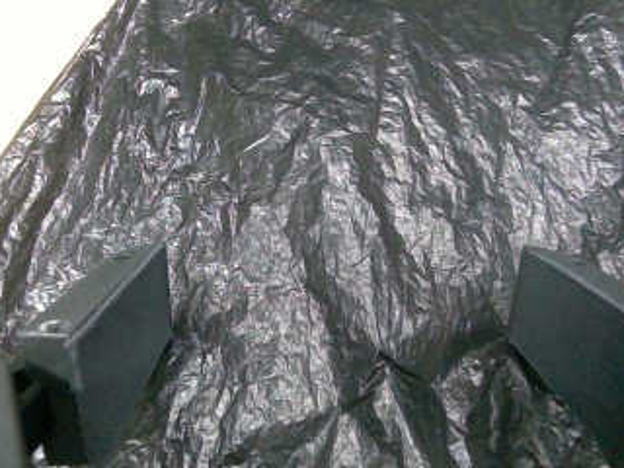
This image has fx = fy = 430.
Prompt: The black bag near (353, 147) vs point (236, 408): is the first one farther from the camera?
Response: yes

Prompt: Depth reading at point (197, 256)?
Response: roughly 127 millimetres

Prompt: How far is point (172, 447) from where the picture was taken?
Response: roughly 96 millimetres

Prompt: how far away is point (375, 160) from the camera in this shot
Response: roughly 141 millimetres

